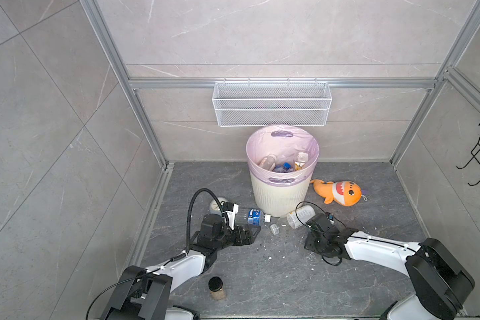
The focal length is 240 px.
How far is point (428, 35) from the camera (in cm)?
82.0
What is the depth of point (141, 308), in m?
0.43
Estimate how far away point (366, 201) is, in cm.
105.8
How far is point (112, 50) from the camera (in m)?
0.82
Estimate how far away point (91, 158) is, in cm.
76.4
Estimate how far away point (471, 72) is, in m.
0.80
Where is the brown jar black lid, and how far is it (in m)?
(215, 285), 0.758 m
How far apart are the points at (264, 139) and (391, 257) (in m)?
0.62
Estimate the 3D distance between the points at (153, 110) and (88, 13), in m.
0.37
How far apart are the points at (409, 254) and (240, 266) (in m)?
0.58
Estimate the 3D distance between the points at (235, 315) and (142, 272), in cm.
44.5
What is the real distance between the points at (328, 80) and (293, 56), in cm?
16.1
